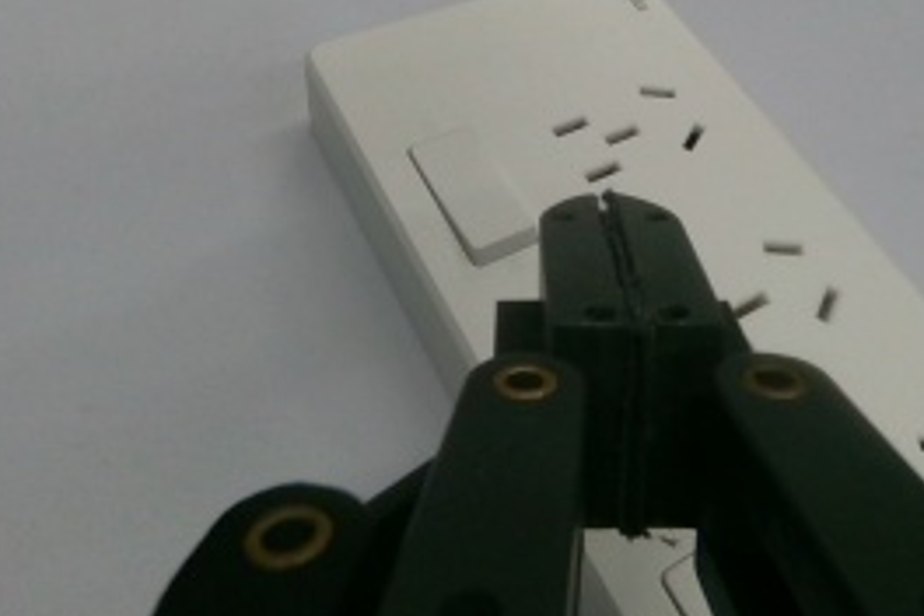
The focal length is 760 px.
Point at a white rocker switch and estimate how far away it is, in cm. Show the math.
Position in the image: (484, 211)
Opposite edges: (442, 212), (506, 175)
Size in the image = √((506 - 442)² + (212 - 175)²) = 74 px
True size ≈ 1.5 cm
Distance = focal length × true size / size in the image = 760 × 1.5 / 74 = 15.4 cm
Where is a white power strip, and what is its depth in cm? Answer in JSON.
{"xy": [537, 96], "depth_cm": 16.2}
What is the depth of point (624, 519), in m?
0.08
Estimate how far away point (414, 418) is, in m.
0.15
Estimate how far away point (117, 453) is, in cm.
13.6
